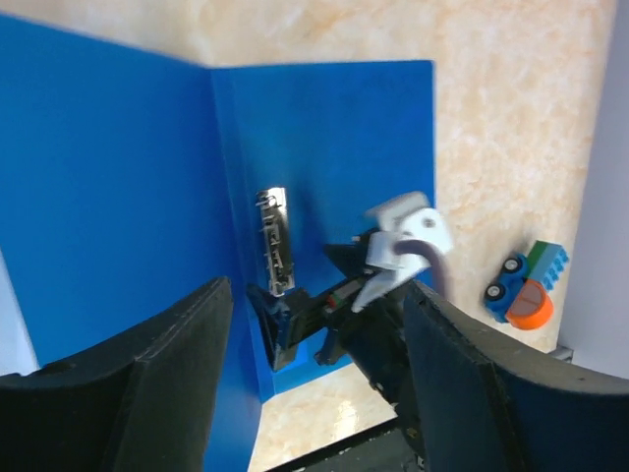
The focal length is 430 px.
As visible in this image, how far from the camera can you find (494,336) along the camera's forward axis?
9.3cm

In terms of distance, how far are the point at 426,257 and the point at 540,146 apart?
461mm

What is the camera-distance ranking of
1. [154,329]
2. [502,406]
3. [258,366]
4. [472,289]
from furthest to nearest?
[472,289]
[258,366]
[154,329]
[502,406]

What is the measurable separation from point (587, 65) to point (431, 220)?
22.26 inches

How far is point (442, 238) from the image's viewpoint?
271 millimetres

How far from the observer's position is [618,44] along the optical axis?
69.1 centimetres

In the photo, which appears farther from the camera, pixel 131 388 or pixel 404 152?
pixel 404 152

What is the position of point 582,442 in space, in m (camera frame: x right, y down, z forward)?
(0.033, 0.026, 0.052)

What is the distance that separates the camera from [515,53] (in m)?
0.540

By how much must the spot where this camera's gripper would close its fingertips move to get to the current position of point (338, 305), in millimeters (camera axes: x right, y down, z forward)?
(16, 26, 131)

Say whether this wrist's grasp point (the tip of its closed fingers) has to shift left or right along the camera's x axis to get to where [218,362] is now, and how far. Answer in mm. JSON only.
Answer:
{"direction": "left", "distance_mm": 29}

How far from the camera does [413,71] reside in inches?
17.78

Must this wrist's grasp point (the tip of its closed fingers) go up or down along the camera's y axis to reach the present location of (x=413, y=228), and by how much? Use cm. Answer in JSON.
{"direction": "up", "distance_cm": 2.4}

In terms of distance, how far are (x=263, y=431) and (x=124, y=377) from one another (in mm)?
411

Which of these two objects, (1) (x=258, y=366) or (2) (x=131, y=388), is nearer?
(2) (x=131, y=388)

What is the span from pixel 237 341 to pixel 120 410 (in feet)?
1.025

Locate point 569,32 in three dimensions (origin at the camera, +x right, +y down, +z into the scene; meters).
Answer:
(0.361, -0.288, 0.596)

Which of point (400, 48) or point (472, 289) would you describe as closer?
point (400, 48)

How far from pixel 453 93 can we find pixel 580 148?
32.5 cm

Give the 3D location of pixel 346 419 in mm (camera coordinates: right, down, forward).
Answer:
(38, 218, 504)

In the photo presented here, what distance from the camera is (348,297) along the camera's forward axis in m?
0.283

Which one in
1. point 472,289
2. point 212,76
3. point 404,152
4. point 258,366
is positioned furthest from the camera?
point 472,289

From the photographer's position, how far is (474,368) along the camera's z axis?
80mm

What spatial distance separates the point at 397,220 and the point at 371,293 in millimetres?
57

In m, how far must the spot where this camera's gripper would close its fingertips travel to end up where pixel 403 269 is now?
0.118

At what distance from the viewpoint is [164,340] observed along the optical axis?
90 mm

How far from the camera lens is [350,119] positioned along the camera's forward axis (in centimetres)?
41.9
